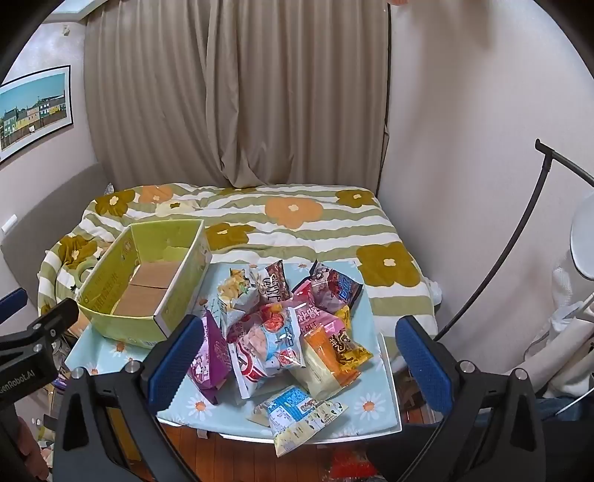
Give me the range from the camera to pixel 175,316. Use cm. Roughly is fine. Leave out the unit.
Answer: 36
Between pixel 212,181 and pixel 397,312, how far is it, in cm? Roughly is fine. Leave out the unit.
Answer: 135
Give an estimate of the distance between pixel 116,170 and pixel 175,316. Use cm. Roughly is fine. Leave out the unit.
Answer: 157
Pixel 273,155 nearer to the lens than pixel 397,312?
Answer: nope
